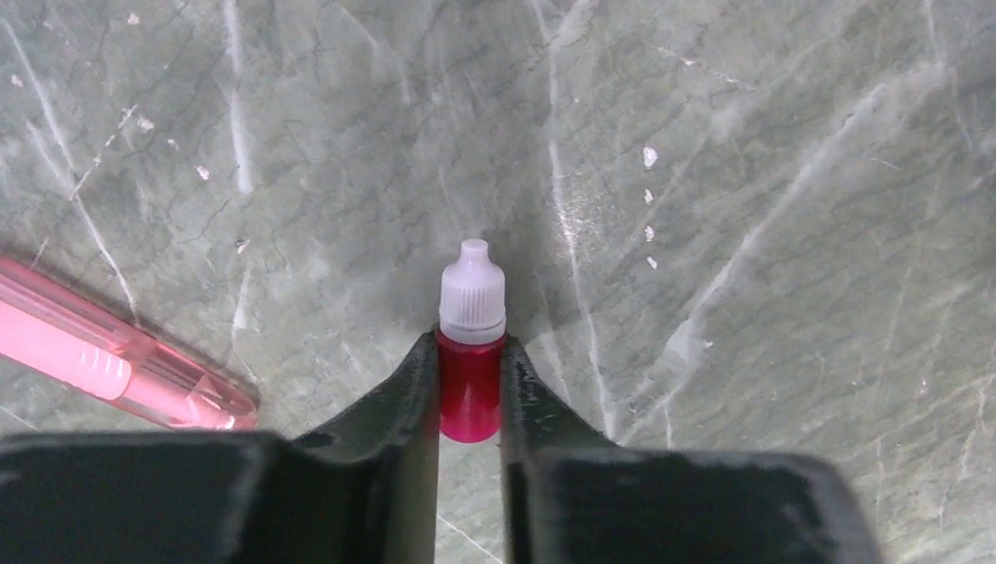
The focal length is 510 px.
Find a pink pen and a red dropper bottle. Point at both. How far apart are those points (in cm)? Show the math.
Pink pen: at (64, 337), depth ~ 13.5 cm
Red dropper bottle: at (471, 296), depth ~ 12.4 cm
Gap in the image plane ~ 11.1 cm
Depth gap = 13.5 - 12.4 = 1.1 cm
Straight-line distance = sqrt(gap in the image plane**2 + depth gap**2) = sqrt(11.1**2 + 1.1**2) = 11.2 cm
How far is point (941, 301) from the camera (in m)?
0.15
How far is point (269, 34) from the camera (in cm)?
11.1
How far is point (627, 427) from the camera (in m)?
0.17
